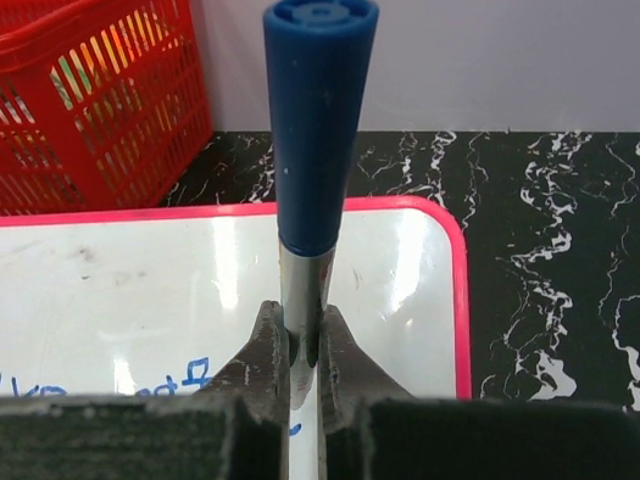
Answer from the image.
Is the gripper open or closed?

The gripper is closed around the object it is holding.

In terms of depth, which comes first from the camera: the blue marker at (316, 130) or point (126, 161)?

the blue marker at (316, 130)

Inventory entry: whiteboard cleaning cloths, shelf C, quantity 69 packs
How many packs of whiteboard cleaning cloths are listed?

69 packs

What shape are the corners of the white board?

Rounded

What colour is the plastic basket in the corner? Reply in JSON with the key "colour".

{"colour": "red"}

Give an estimate of the distance between point (539, 199) and the blue marker at (316, 130). Use cm.

roughly 48.3 centimeters

